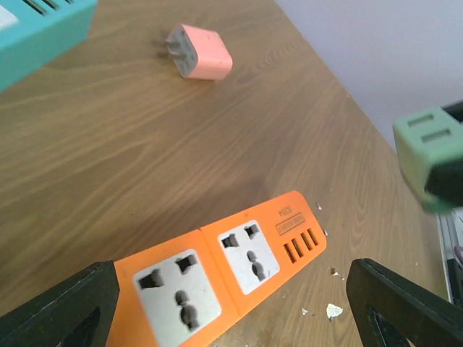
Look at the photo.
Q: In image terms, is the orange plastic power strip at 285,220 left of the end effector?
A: no
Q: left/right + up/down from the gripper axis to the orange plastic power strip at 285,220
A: The gripper should go 3.6cm right and 3.7cm down.
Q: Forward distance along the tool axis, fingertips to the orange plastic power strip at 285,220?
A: Something like 8.9cm.
